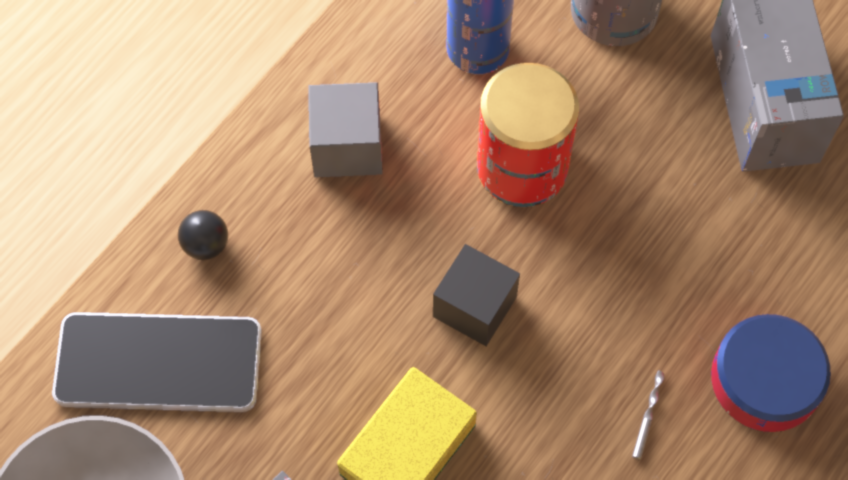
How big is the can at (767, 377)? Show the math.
Physical size ≈ 8.8 cm
Edges: (741, 422), (800, 323)
Size in the image = sqrt((800 - 741)^2 + (422 - 323)^2) = 115 px
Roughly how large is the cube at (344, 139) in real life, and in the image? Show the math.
Physical size ≈ 7.4 cm
Edges: (342, 84), (346, 175)
Size in the image = sqrt((346 - 342)^2 + (175 - 84)^2) = 91 px
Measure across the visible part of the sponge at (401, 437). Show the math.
Physical size ≈ 6.4 cm
Edges: (373, 416), (442, 469)
Size in the image = sqrt((442 - 373)^2 + (469 - 416)^2) = 87 px
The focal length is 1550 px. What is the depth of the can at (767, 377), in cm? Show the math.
Distance = focal length * physical size / size in the image = 1550 * 8.8 / 115 = 118.6 cm
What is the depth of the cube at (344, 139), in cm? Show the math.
Distance = focal length * physical size / size in the image = 1550 * 7.4 / 91 = 126.0 cm
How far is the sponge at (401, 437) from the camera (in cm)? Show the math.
Distance = focal length * physical size / size in the image = 1550 * 6.4 / 87 = 114.0 cm
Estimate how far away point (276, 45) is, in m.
2.031
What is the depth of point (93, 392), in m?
1.181
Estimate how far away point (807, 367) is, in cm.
115.9
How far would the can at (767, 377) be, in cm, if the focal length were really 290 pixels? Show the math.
Distance = focal length * physical size / size in the image = 290 * 8.8 / 115 = 22.2 cm
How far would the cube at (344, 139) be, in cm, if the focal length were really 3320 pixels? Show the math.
Distance = focal length * physical size / size in the image = 3320 * 7.4 / 91 = 270.0 cm
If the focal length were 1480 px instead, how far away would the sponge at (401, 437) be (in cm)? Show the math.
Distance = focal length * physical size / size in the image = 1480 * 6.4 / 87 = 108.9 cm
